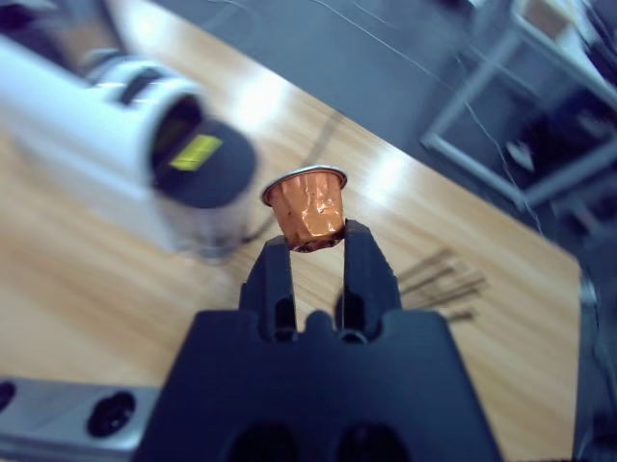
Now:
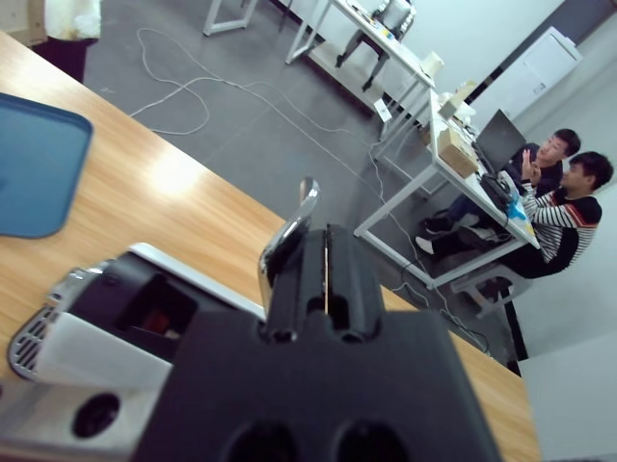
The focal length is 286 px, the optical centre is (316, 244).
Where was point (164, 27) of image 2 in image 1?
out of view
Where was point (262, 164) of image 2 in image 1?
[318, 72]
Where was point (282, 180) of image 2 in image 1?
[340, 88]
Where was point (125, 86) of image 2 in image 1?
[186, 11]
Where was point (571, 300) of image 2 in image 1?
out of view
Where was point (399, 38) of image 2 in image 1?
out of view
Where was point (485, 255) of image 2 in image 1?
[593, 154]
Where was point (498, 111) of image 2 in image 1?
out of view
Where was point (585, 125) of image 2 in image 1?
out of view
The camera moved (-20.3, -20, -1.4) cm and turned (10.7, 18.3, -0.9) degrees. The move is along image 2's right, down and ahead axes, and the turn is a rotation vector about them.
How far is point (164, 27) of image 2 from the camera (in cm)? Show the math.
In image 1: out of view, so can't triangulate
Depth by eye ≈ 205.7 cm
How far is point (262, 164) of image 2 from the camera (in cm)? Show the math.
In image 1: (318, 72)
Lens distortion: small
Without the rotation = (318, 72) rotated by (-10.7, -18.3, 0.9) degrees = (230, 132)
Disparity in x = 230 − 262 = -32 px
Pixels from centre = 230 − 316 = -86 px
Depth = (focal length × move right − pixels from centre × move ahead) / disparity = (286 × (-20.3) − (-86) × (-1.4)) / (-32) = (-5805.8 − 120.4) / (-32) = -5926.2 / (-32) = 185.2 cm
